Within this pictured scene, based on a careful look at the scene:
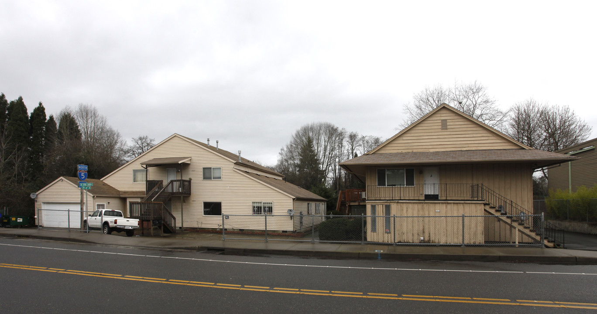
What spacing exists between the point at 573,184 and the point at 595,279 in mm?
25243

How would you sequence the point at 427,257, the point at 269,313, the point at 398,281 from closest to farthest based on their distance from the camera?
the point at 269,313, the point at 398,281, the point at 427,257

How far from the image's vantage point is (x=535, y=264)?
11.6m

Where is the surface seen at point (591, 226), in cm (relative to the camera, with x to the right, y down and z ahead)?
(1781, 425, 2158)

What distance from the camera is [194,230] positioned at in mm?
25266

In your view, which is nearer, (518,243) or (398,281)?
(398,281)

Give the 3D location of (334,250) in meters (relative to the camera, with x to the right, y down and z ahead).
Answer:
(1.44, 3.67, 14.02)

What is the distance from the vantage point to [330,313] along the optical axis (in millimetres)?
6199

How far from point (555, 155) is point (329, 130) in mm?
45237

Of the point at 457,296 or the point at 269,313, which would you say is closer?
the point at 269,313

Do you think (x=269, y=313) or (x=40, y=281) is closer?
(x=269, y=313)

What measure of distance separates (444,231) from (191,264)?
37.0ft

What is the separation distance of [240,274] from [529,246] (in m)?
12.4

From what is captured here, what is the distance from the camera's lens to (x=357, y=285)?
834 centimetres

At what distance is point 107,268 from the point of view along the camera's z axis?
10242mm

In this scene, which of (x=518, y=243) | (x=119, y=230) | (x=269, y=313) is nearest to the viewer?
(x=269, y=313)

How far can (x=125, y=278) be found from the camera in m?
8.89

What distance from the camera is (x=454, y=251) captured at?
44.4 ft

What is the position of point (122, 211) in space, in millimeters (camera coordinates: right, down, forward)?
(-13895, 4332, 28125)

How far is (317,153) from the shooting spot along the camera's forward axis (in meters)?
59.4

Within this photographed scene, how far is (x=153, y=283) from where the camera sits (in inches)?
332

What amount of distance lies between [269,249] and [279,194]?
936 centimetres

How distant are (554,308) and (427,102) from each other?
38491 millimetres
